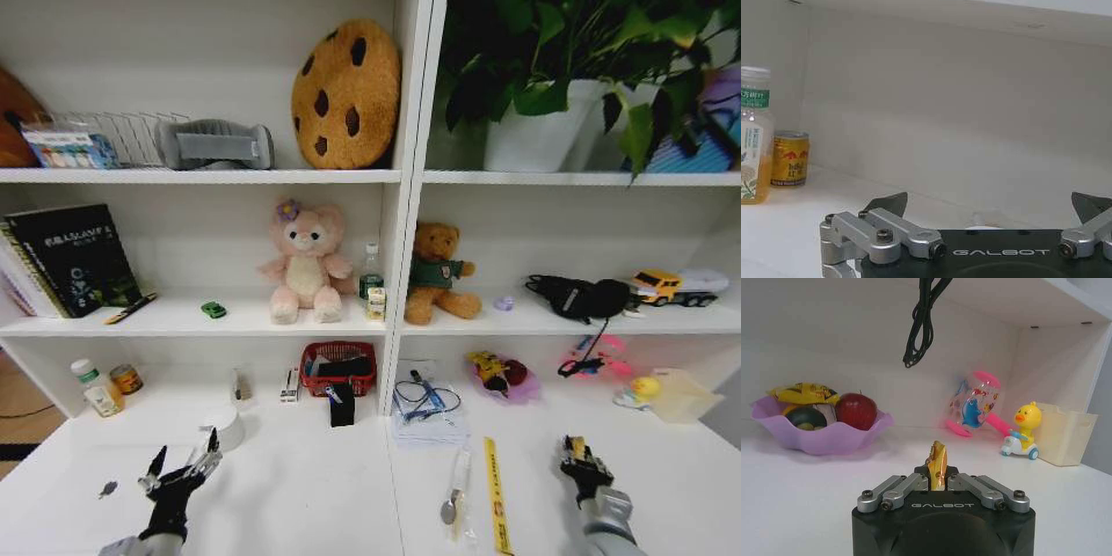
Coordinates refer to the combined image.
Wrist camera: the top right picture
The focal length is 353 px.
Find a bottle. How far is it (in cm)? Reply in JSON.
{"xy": [747, 136], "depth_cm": 50.3}
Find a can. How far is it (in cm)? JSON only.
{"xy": [790, 159], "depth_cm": 59.0}
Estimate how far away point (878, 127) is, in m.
0.698
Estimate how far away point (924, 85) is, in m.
0.661
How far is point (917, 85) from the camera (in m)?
0.666
